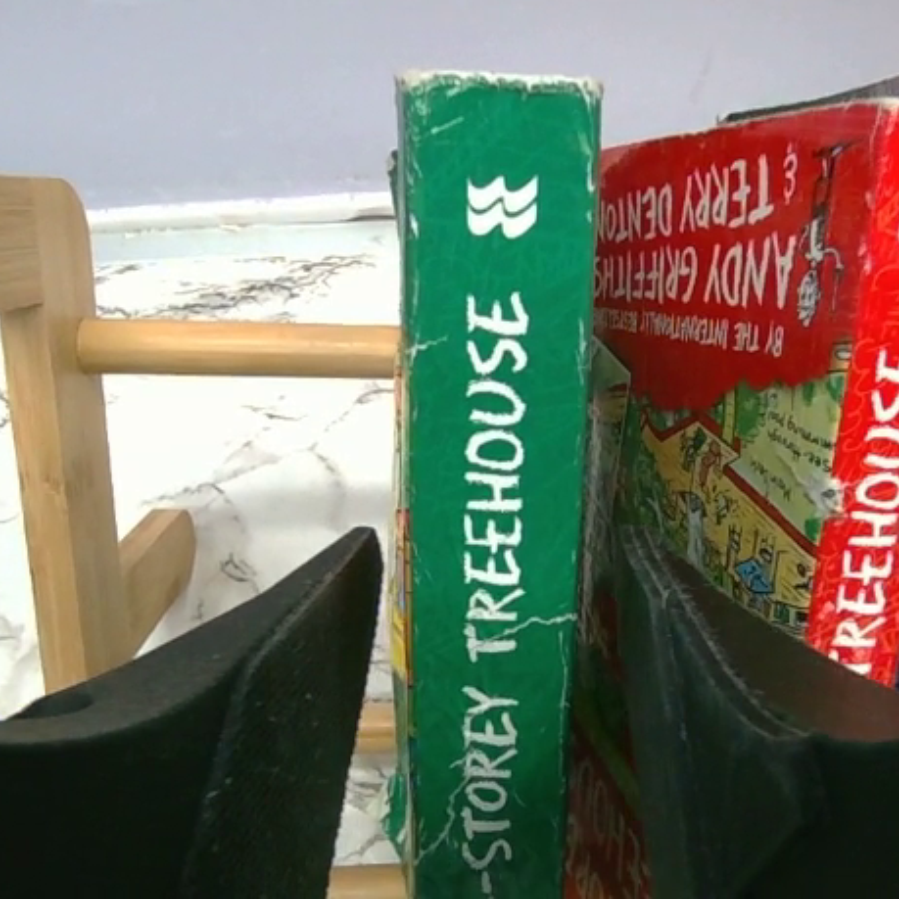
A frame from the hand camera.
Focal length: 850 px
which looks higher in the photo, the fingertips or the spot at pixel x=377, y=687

The fingertips

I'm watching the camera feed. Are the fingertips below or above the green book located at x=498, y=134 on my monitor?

Below

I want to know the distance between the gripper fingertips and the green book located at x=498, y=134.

~7.8 cm

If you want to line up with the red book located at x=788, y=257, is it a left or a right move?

Right

